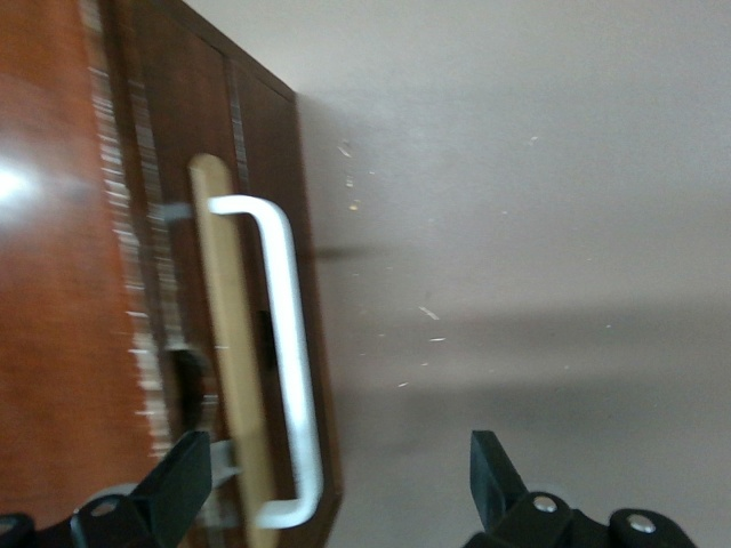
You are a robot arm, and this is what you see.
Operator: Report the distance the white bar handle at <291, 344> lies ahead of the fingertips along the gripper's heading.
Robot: 4.2 centimeters
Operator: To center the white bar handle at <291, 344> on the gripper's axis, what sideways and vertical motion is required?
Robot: left by 2.5 centimeters / up by 2.9 centimeters
